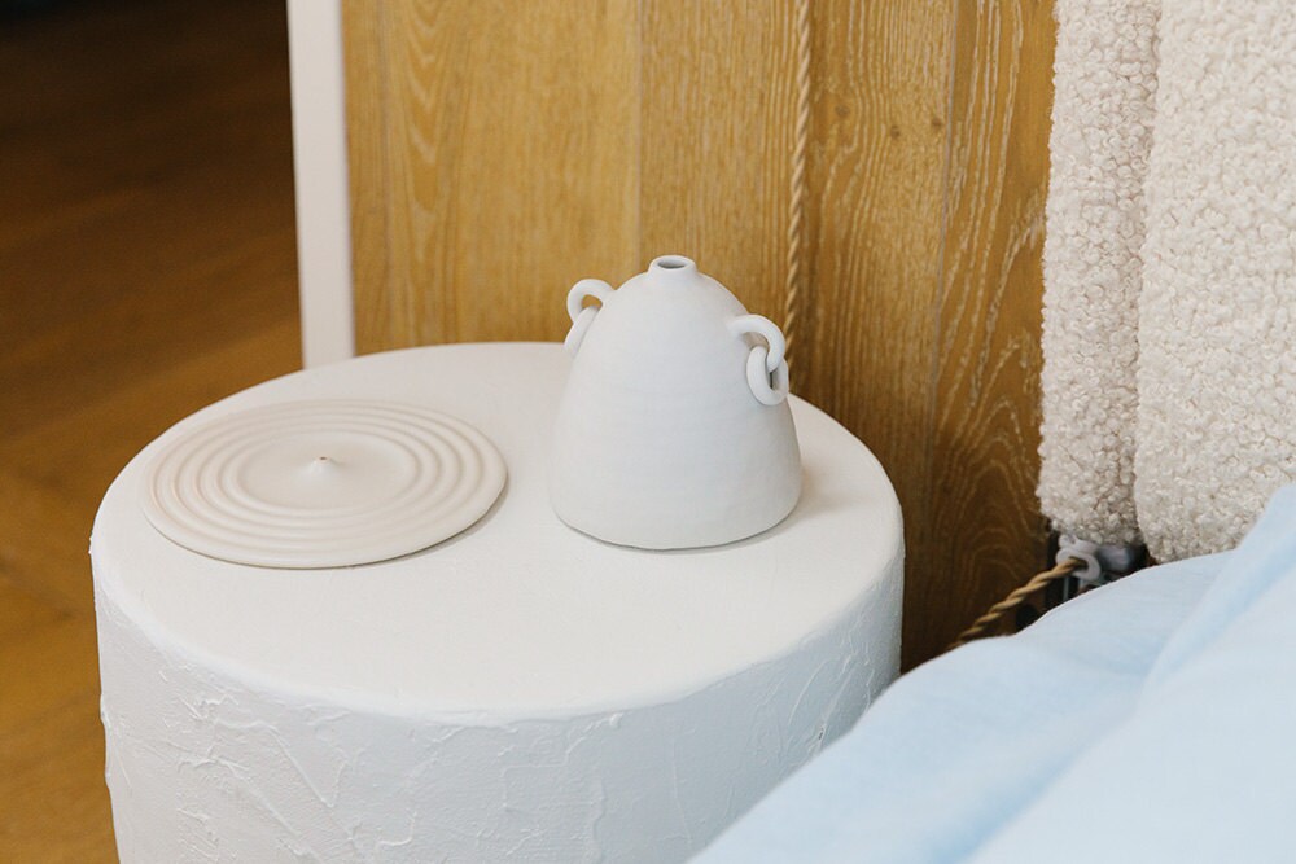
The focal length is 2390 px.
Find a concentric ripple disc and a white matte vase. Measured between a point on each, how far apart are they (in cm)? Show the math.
Concentric ripple disc: at (323, 483), depth ≈ 136.9 cm
White matte vase: at (671, 413), depth ≈ 129.5 cm
Difference in the image plane ≈ 20.3 cm
Depth difference = 136.9 − 129.5 = 7.4 cm
Straight-line distance = √(difference in the image plane² + depth difference²) = √(20.3² + 7.4²) = 21.6 cm
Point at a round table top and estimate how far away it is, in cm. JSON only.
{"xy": [507, 570], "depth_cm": 130.3}
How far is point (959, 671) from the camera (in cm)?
111.6
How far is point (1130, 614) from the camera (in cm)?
117.7
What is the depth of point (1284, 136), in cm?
121.7
